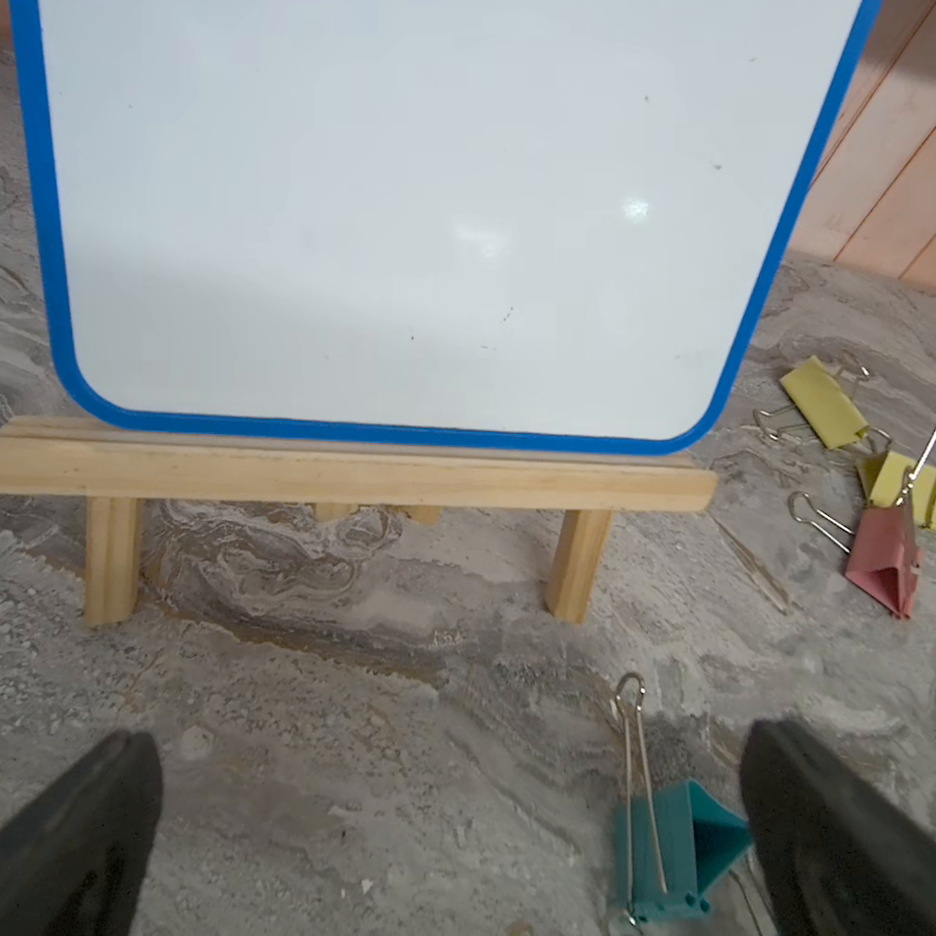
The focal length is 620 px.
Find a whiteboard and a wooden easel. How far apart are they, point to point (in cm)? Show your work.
Whiteboard: at (433, 88), depth ≈ 15.2 cm
Wooden easel: at (76, 457), depth ≈ 16.6 cm
Offset across the image ≈ 12.9 cm
Depth offset = 16.6 - 15.2 = 1.4 cm
Distance = √(offset across the image² + depth offset²) = √(12.9² + 1.4²) = 13.0 cm
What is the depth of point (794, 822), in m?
0.072
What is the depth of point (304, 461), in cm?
17.7
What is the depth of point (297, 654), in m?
0.228
